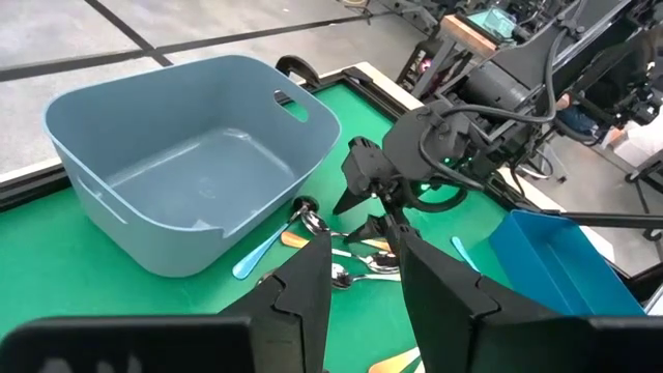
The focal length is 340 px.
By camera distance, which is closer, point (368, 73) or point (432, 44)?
point (368, 73)

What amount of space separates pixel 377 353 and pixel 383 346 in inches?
0.50

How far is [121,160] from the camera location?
0.361 meters

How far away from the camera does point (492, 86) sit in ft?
1.087

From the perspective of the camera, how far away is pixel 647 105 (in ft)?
4.833

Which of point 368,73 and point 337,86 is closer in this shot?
point 337,86

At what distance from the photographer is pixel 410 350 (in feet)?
1.260

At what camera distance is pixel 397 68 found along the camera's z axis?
10.241 feet

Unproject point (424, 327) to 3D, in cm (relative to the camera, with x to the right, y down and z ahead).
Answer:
(2.2, 3.5, 8.4)

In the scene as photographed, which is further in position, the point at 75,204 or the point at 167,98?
the point at 167,98

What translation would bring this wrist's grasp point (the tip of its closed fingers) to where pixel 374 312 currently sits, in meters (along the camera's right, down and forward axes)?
(0.037, 0.127, 0.290)

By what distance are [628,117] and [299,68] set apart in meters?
1.665

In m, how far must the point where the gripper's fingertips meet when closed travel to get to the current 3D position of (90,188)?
0.256

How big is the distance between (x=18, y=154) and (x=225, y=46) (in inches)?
53.38

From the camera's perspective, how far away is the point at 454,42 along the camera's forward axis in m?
1.813

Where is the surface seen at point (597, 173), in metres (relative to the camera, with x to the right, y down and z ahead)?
(2.774, -0.171, 3.513)

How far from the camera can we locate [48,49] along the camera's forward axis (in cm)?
156.5

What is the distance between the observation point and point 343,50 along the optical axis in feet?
9.589

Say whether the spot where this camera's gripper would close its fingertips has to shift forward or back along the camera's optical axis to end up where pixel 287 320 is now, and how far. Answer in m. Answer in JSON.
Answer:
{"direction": "back", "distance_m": 0.055}

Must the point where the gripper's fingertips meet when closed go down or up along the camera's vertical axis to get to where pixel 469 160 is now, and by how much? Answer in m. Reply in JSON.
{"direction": "up", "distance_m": 0.047}

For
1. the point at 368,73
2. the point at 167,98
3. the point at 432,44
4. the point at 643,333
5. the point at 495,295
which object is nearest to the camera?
the point at 643,333

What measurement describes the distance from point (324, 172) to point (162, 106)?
0.250m

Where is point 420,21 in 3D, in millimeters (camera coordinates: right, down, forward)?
(1089, -2156, 4269)

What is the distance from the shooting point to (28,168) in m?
0.333

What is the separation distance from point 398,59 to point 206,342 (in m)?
3.553

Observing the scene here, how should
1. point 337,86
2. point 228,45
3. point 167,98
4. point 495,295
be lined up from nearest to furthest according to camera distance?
point 495,295
point 167,98
point 337,86
point 228,45

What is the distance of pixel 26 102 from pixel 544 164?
338.8 centimetres
